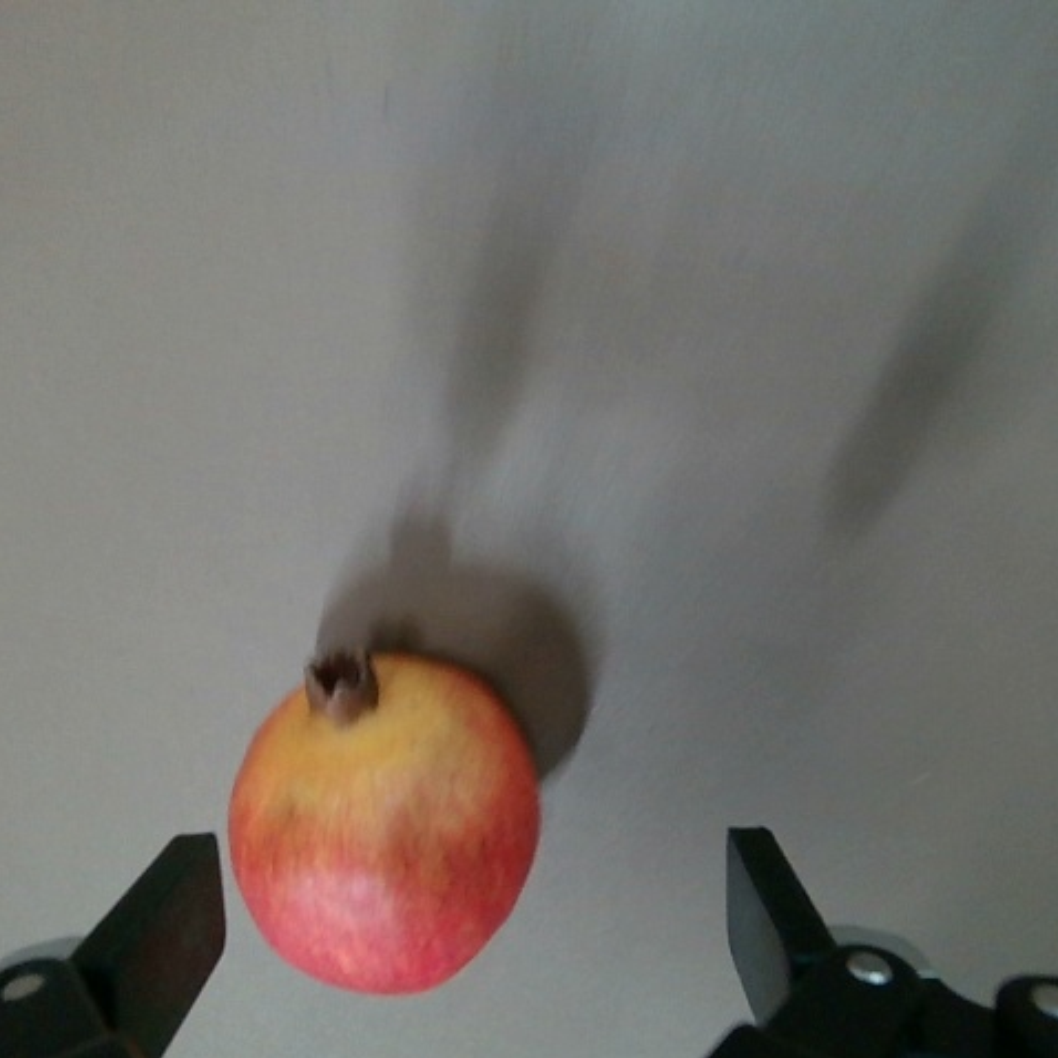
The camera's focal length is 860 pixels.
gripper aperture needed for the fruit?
7.0 centimeters
